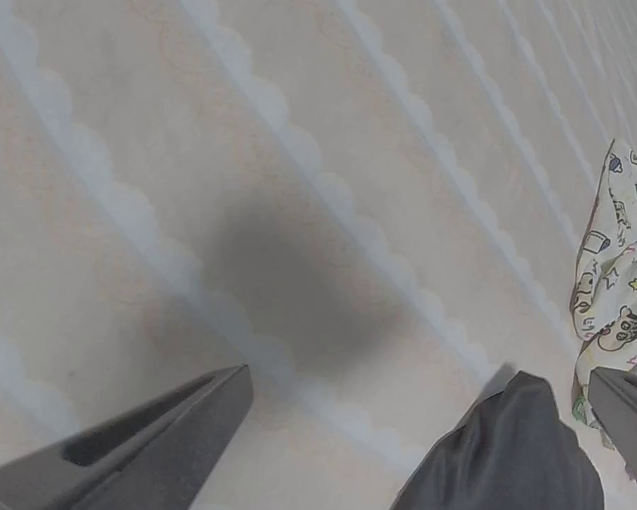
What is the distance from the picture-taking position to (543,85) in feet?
0.837

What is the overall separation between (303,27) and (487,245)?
0.579 ft

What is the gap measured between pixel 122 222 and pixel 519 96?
0.279 m

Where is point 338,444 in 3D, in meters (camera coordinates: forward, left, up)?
(0.183, -0.007, -0.098)

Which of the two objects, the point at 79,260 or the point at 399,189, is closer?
the point at 79,260

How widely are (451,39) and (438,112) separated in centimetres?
5.9

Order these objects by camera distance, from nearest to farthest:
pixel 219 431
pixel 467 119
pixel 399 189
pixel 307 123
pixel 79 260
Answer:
pixel 219 431
pixel 79 260
pixel 307 123
pixel 399 189
pixel 467 119

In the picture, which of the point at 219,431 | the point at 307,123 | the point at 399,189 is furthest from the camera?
the point at 399,189

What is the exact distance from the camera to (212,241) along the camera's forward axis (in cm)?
15.7

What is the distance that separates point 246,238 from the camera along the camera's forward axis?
6.42 inches

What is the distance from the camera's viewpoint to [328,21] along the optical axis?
0.172 metres

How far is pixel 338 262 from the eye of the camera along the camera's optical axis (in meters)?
0.182

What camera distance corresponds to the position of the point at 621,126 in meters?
0.335

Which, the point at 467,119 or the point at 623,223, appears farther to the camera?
the point at 623,223

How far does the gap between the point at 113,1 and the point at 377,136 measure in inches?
5.66

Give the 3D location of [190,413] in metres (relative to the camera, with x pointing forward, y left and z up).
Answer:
(0.080, 0.029, -0.035)

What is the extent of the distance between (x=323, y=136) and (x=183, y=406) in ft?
0.445

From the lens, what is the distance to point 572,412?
28.7cm

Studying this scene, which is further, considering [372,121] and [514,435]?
[514,435]

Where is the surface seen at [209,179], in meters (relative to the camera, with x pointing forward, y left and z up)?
(0.155, 0.047, 0.031)

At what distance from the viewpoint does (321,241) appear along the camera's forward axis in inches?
7.00

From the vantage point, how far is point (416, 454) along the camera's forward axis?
0.677 ft

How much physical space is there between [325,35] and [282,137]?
6.2cm
